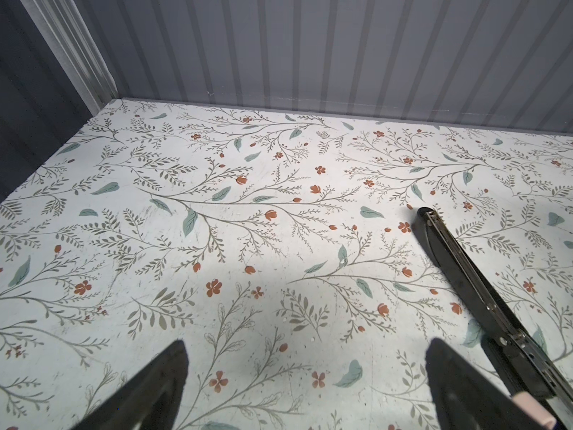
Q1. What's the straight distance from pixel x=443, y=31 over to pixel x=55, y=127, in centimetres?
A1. 66.5

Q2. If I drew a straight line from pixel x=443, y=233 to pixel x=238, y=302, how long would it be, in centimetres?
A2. 23.2

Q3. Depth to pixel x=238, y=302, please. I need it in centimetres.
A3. 24.7

